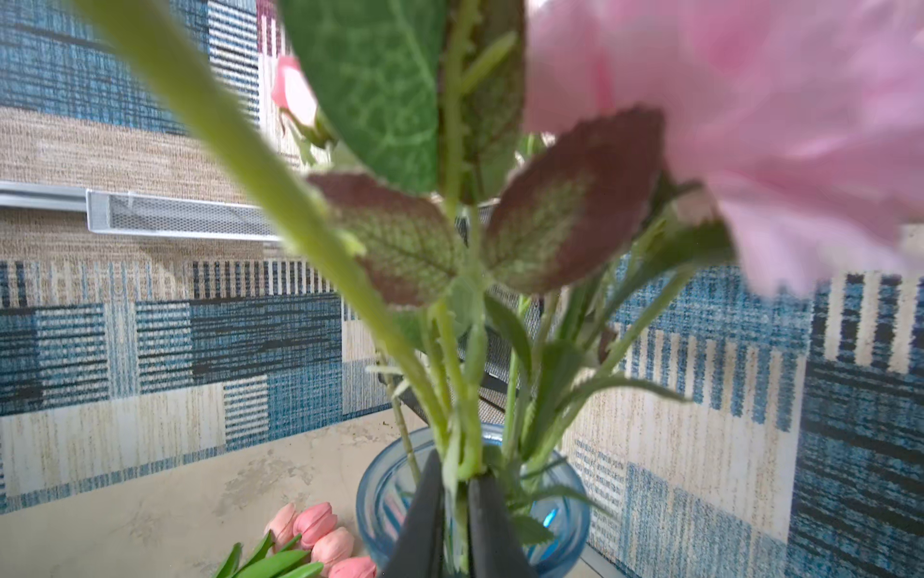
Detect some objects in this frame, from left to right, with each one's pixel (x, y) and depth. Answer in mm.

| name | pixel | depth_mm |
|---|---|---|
| pink tulip | [281, 526] | 366 |
| pink tulip | [317, 521] | 363 |
| pink tulip | [337, 545] | 344 |

